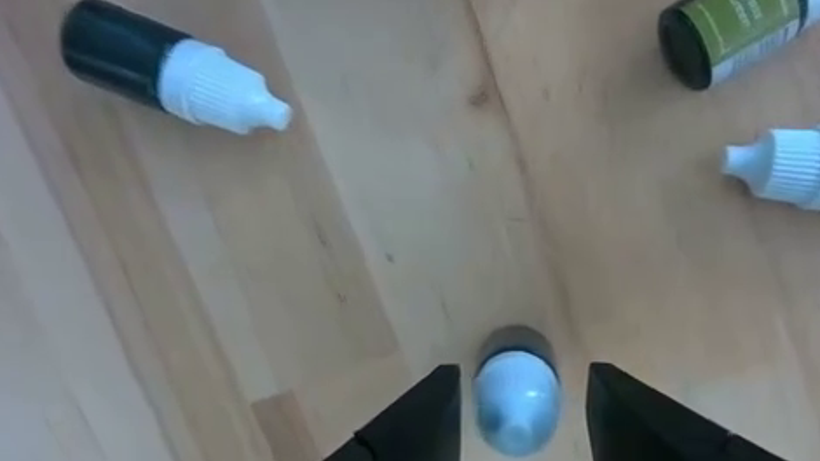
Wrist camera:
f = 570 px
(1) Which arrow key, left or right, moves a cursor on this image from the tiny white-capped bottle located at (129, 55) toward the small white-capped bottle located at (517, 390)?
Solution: Right
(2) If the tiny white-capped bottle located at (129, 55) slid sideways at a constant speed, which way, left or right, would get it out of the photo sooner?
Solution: Left
